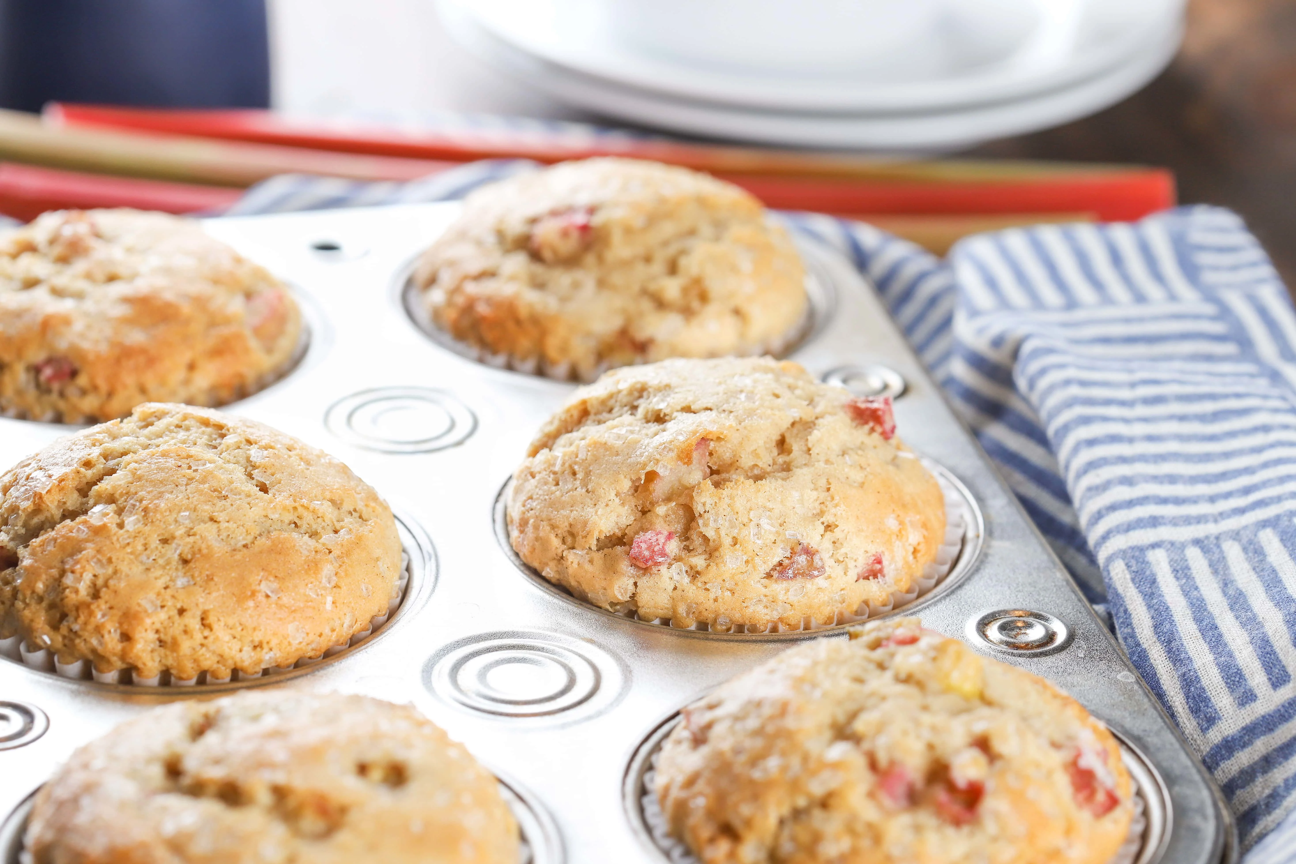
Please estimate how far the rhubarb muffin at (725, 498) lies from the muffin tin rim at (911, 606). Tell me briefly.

Approximately 3.3 cm.

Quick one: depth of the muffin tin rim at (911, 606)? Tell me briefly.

32.4 cm, roughly.

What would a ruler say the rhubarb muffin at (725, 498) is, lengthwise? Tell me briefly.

Best guess, 6.6 cm.

